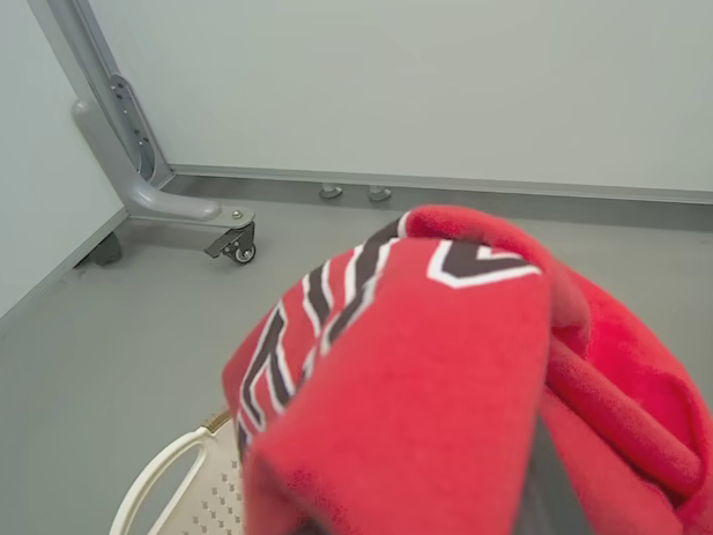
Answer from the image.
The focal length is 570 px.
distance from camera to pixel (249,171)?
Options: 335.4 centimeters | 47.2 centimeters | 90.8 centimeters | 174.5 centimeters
90.8 centimeters
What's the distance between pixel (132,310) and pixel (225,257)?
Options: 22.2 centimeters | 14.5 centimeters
14.5 centimeters
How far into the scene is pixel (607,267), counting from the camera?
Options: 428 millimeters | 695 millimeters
695 millimeters
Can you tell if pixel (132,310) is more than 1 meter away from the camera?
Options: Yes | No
No
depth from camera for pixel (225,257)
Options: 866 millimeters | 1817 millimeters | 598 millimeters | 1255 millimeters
866 millimeters
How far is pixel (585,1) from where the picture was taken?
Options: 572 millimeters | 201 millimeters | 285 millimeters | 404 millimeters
572 millimeters
